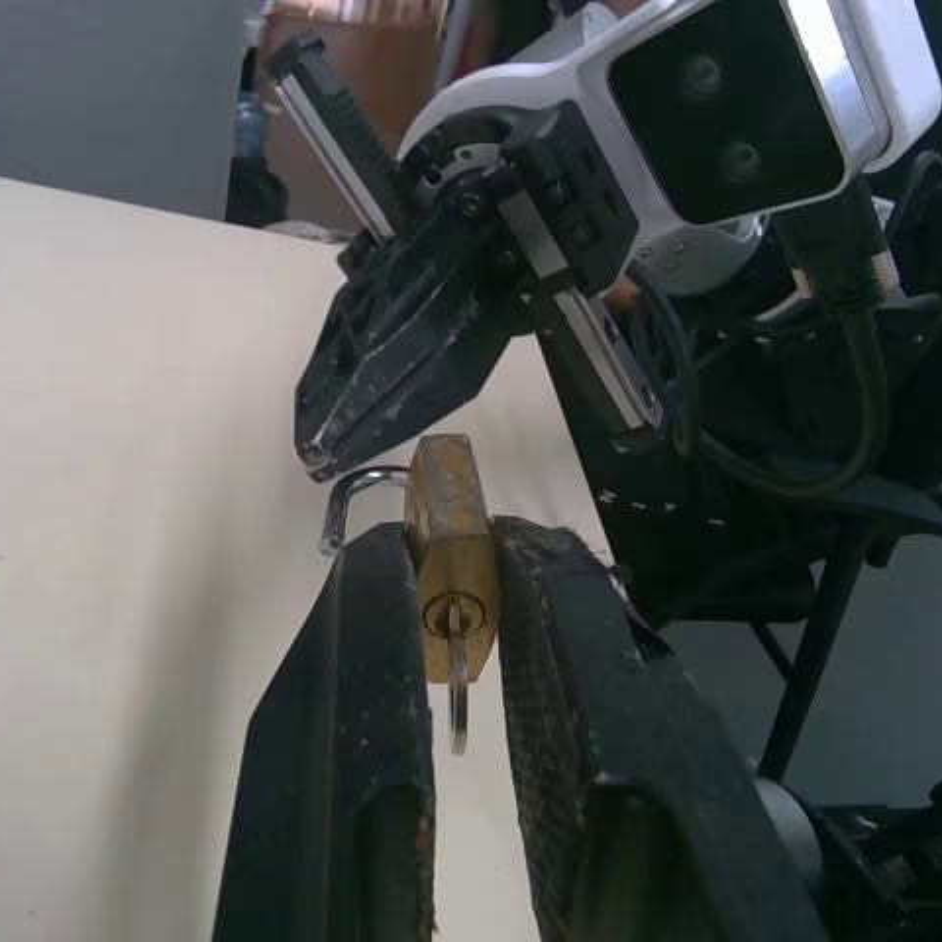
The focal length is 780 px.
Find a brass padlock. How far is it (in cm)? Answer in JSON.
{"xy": [452, 538], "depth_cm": 9.5}
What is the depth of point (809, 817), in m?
0.400
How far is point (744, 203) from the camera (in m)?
0.146
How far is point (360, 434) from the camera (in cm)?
14.1
